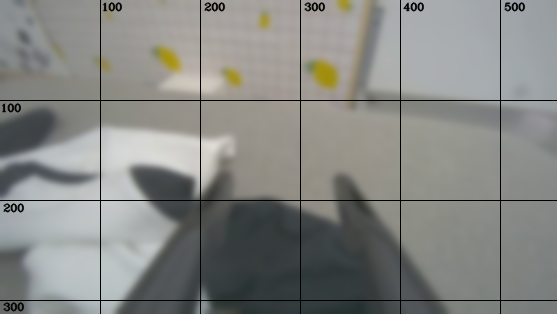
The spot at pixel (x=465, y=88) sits 34 inches from the camera.
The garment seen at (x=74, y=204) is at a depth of 7 inches.
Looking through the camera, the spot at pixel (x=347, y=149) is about 12 inches away.
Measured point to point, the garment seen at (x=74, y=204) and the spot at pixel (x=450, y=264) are 12 inches apart.
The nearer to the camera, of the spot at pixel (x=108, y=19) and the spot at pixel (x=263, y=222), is the spot at pixel (x=263, y=222).
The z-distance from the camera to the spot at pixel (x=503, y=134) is 14 inches.
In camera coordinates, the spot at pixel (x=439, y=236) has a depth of 9 inches.
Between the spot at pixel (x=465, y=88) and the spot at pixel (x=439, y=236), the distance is 34 inches.
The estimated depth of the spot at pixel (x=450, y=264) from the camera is 8 inches.
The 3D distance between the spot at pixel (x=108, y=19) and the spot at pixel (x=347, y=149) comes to 39 inches.
